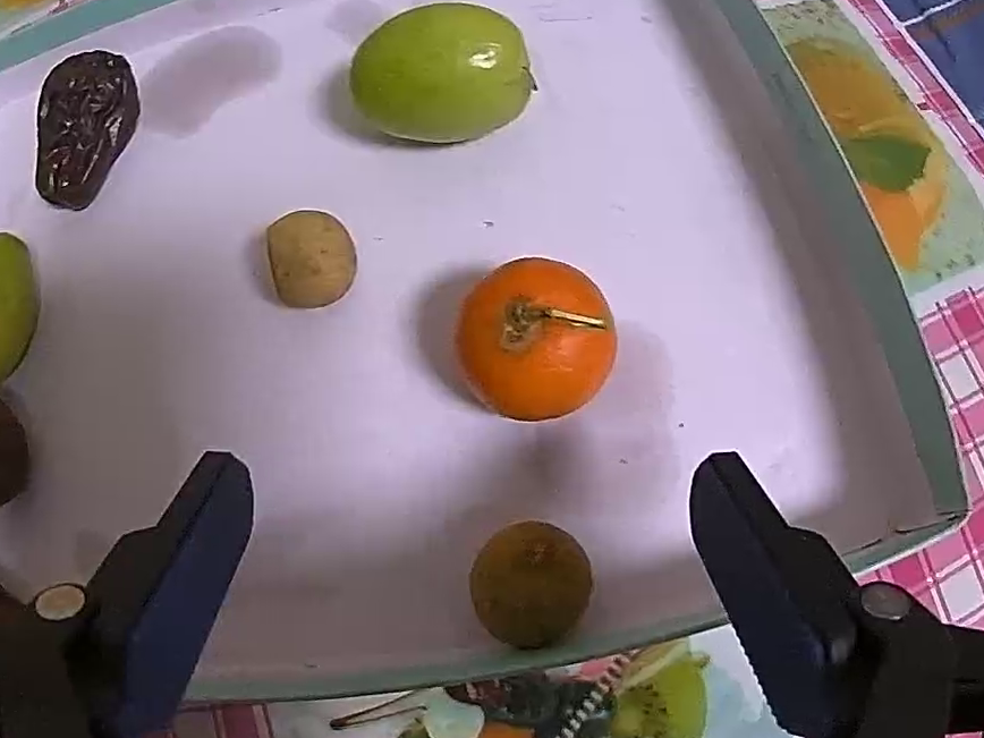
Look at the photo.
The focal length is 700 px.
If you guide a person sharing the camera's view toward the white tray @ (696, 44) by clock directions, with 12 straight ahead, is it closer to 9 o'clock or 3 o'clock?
3 o'clock

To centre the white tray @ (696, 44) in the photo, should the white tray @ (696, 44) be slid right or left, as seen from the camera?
left

